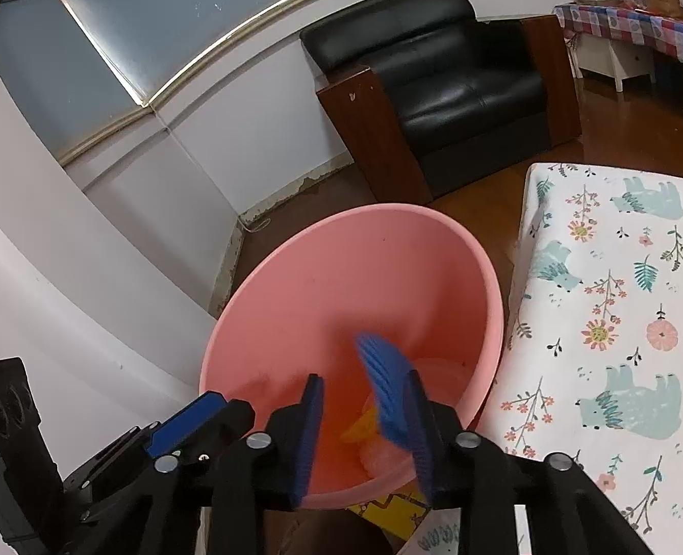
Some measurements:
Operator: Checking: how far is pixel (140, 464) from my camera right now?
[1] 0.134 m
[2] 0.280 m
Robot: 1
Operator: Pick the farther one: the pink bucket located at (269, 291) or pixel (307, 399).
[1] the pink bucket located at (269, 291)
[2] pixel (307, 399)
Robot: 1
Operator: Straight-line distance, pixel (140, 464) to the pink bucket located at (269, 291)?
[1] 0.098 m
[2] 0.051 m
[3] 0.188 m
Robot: 3
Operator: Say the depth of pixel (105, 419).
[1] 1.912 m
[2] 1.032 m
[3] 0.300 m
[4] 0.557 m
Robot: 4
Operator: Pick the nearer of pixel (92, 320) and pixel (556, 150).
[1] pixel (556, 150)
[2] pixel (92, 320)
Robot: 2
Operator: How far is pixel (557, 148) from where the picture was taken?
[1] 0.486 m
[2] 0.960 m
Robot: 2
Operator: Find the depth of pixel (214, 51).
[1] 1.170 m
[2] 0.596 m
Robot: 1
